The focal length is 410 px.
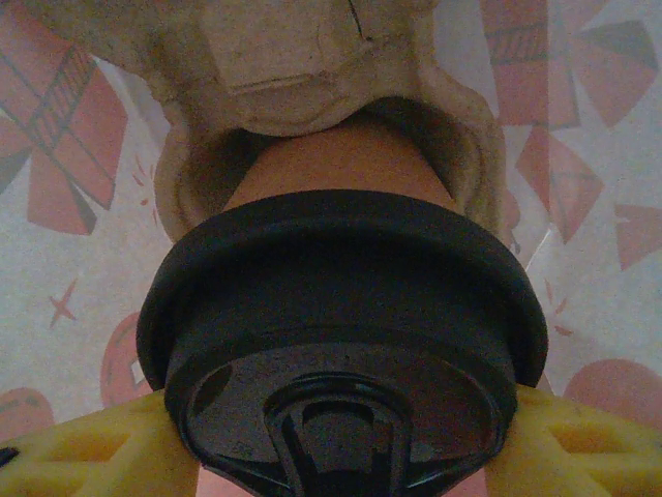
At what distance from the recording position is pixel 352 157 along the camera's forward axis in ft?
0.32

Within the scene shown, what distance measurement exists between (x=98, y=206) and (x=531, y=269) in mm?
198

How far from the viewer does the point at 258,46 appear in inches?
3.91

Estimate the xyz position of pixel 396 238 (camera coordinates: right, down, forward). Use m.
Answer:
(0.011, -0.002, 0.068)

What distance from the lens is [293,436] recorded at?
0.08 m

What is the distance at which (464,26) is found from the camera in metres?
0.13

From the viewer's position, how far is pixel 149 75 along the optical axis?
0.11 metres

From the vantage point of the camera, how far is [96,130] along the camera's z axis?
14.8 centimetres

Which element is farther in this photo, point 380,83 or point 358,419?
point 380,83

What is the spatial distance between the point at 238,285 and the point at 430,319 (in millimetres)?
33

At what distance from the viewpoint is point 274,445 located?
8.0cm

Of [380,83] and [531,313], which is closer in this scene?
[531,313]

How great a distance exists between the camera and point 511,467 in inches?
2.70

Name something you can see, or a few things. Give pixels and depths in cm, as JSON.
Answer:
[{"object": "pale pulp tray", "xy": [310, 62], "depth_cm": 10.0}, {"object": "takeout coffee", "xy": [341, 311], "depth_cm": 6.1}]

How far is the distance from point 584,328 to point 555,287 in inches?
1.68

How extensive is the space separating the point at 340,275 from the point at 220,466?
0.05 meters

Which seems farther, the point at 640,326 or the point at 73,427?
the point at 640,326

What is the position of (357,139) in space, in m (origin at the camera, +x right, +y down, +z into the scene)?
(0.007, -0.029, 0.108)
